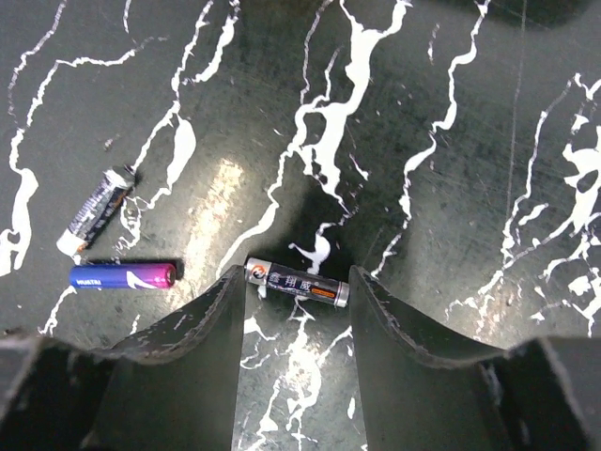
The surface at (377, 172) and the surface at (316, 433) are 12.1 cm apart.
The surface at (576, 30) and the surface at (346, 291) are 12.6 cm apart.
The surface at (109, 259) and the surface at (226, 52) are 10.0 cm apart.
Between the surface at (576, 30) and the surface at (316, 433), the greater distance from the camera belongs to the surface at (316, 433).
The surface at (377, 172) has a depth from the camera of 14.4 cm.
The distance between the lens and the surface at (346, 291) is 14.9 cm.
